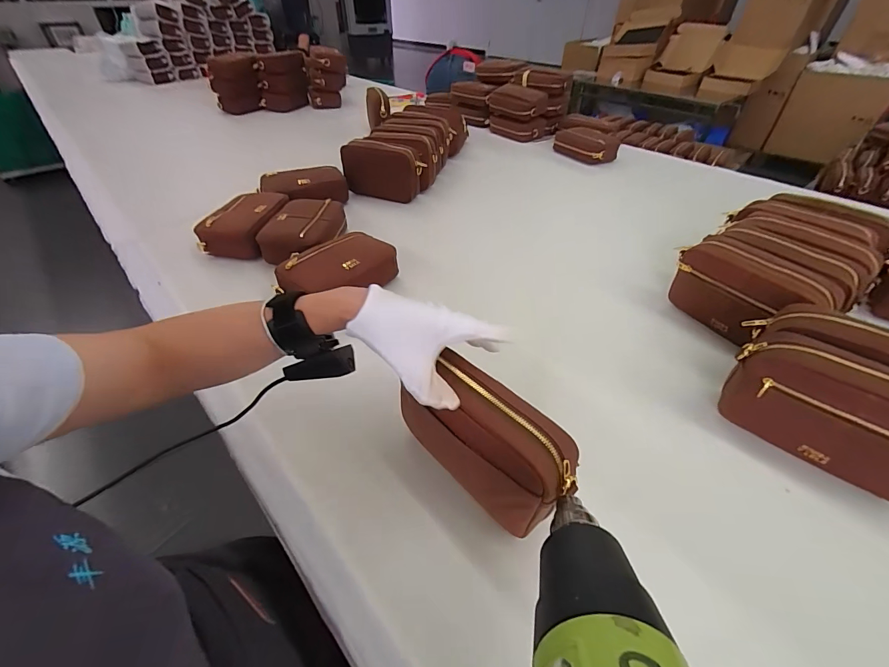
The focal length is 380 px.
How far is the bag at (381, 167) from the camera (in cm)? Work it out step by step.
Edge pixels: (341, 162), (420, 179)
Actual size ≈ 20.3 cm
Size in the image = sqrt((420 - 341)^2 + (179 - 162)^2) = 81 px
Distance from the camera = focal length * actual size / size in the image = 380 * 20.3 / 81 = 95.2 cm
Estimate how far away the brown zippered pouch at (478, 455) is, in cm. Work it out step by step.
Edge pixels: (440, 355), (574, 494)
Actual size ≈ 18.8 cm
Size in the image = sqrt((574 - 440)^2 + (494 - 355)^2) = 193 px
Distance from the camera = focal length * actual size / size in the image = 380 * 18.8 / 193 = 37.0 cm
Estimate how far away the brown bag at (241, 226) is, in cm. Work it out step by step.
Edge pixels: (199, 246), (288, 198)
Actual size ≈ 21.0 cm
Size in the image = sqrt((288 - 199)^2 + (246 - 198)^2) = 101 px
Distance from the camera = focal length * actual size / size in the image = 380 * 21.0 / 101 = 79.0 cm
